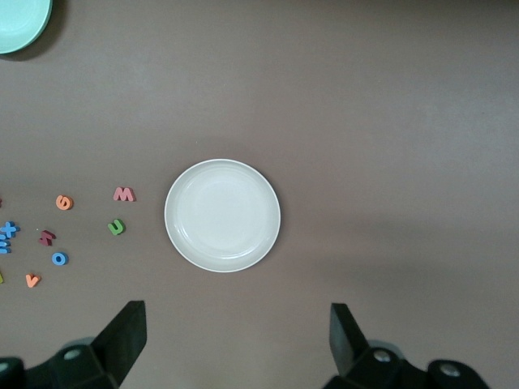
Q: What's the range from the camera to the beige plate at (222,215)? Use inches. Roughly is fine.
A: about 22 inches
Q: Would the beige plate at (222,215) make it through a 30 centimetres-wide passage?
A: yes
